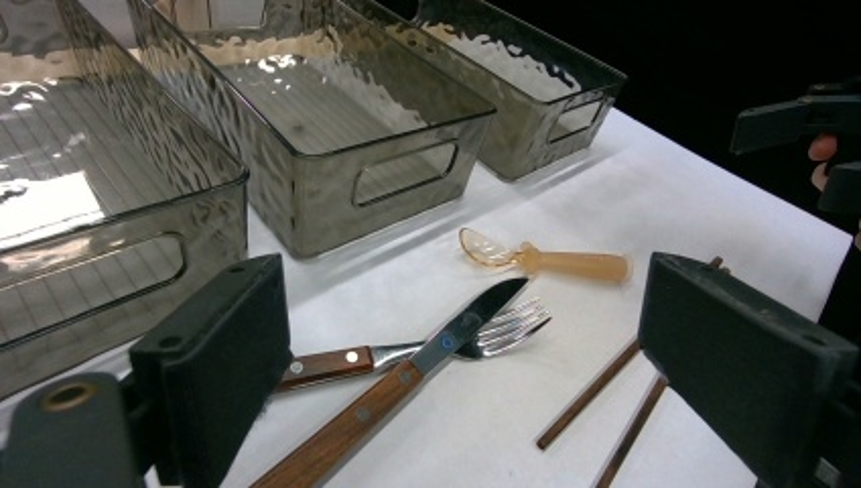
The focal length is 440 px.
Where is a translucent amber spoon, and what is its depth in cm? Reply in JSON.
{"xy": [589, 265], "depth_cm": 30.4}
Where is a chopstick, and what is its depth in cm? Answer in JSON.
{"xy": [628, 352], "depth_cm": 27.1}
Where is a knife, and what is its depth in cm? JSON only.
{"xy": [311, 462], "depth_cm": 17.9}
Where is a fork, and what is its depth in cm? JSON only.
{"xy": [354, 360], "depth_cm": 21.6}
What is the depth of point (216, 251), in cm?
20.6
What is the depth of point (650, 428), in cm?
23.7
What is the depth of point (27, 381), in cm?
17.6
